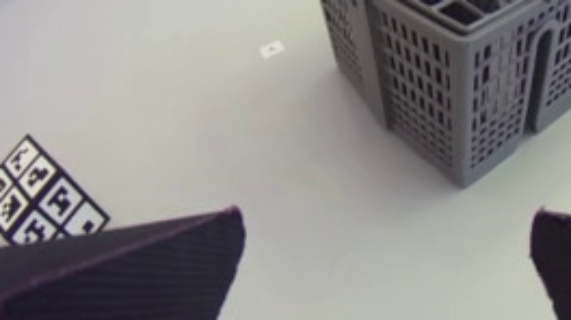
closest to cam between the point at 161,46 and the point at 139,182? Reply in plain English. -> Looks like the point at 139,182.
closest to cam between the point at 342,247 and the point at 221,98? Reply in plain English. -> Looks like the point at 342,247.
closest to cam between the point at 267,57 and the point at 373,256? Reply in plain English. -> Looks like the point at 373,256.
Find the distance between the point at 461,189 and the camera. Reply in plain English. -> That's 27.2 cm.
